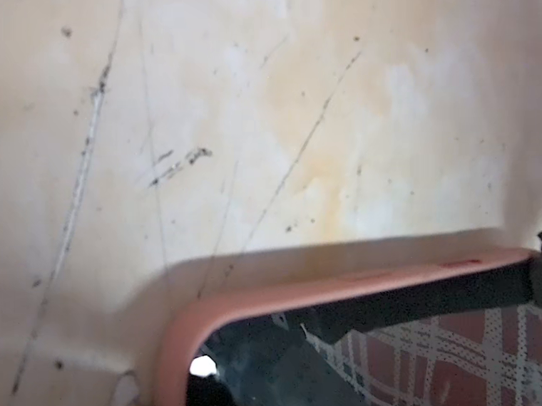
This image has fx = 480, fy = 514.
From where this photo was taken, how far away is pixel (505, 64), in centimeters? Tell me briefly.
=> Pixel (505, 64) is at a depth of 18.0cm.
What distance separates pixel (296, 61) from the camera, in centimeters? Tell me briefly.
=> Pixel (296, 61) sits 11.9cm from the camera.
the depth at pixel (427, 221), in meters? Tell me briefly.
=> Pixel (427, 221) appears at a camera distance of 0.156m.
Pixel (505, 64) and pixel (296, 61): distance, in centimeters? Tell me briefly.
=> Measured point to point, pixel (505, 64) and pixel (296, 61) are 9.7cm apart.
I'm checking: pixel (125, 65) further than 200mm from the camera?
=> no
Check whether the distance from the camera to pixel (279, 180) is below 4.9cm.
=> no
